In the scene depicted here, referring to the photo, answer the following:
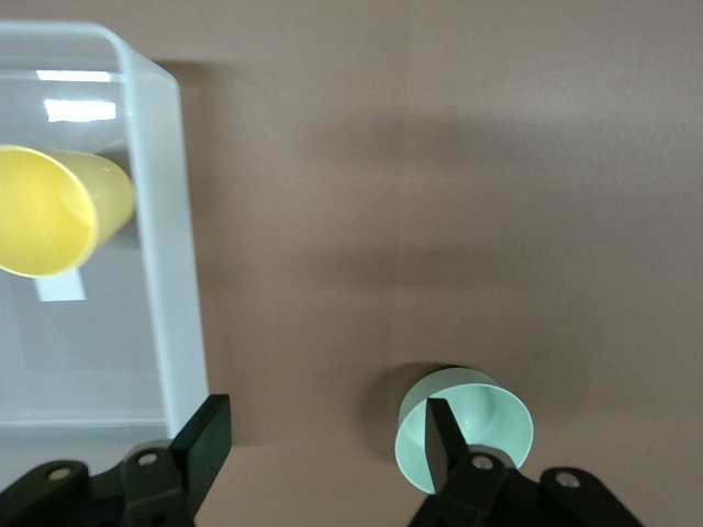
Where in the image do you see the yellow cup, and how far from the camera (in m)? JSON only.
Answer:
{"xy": [49, 210], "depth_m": 0.300}

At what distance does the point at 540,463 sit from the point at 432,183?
1.024 ft

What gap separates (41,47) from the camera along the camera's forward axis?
0.766 ft

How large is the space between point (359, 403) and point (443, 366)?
0.278ft

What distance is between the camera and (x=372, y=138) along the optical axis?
322 mm

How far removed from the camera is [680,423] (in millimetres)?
426

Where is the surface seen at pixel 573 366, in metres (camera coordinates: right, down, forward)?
(0.206, 0.092, 0.397)

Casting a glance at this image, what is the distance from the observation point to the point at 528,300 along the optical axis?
0.373 metres

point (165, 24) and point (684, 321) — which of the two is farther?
point (684, 321)

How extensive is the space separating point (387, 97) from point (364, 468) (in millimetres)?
343

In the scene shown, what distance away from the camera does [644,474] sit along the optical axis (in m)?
0.445

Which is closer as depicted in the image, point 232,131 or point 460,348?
point 232,131

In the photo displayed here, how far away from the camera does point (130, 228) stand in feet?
1.096

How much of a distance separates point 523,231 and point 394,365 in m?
0.161

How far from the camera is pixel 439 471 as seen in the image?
0.423ft

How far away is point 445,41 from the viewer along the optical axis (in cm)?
30.4

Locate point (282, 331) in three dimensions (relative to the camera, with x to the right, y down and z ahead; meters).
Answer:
(-0.062, 0.054, 0.368)

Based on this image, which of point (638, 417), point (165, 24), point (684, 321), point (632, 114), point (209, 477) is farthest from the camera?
point (638, 417)
